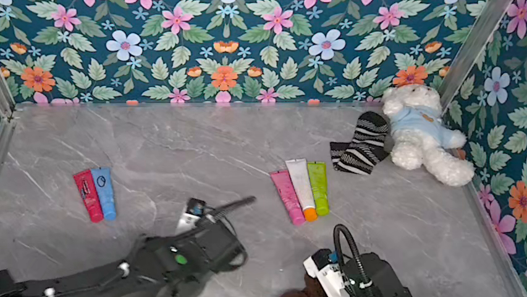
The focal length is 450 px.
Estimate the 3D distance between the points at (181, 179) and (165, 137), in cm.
13.7
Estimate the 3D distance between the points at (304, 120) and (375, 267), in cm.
59.4
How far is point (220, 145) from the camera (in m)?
1.14
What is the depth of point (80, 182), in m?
1.06
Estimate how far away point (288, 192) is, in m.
1.03
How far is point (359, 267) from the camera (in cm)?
63.6
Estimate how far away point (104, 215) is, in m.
0.99
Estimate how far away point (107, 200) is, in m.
1.01
